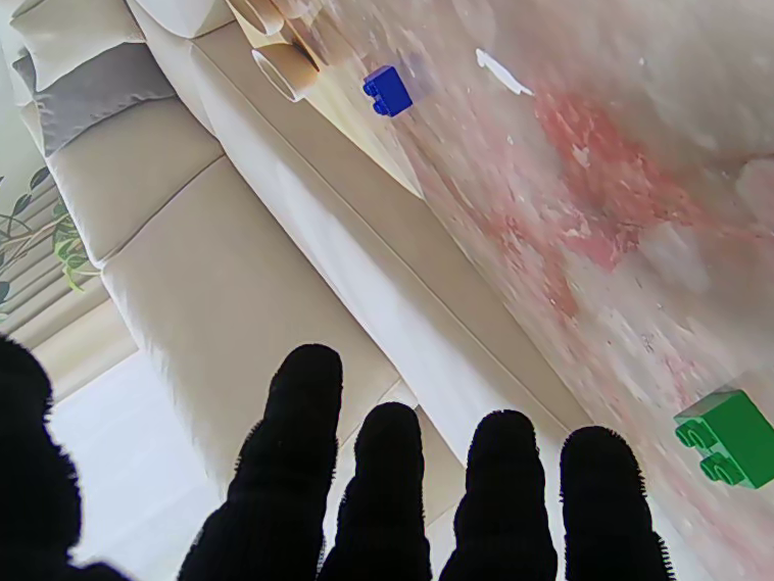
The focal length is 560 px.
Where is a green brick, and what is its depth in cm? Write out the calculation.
Position in the image: (733, 437)
Endpoints: (700, 467), (765, 418)
Span in pixels = √((765 - 700)² + (467 - 418)²) = 81 px
Actual span ≈ 3.3 cm
Distance from the camera = focal length · actual span / span in pixels = 560 · 3.3 / 81 = 22.8 cm
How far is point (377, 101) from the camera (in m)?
0.416
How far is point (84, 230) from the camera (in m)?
0.676
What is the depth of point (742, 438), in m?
0.210
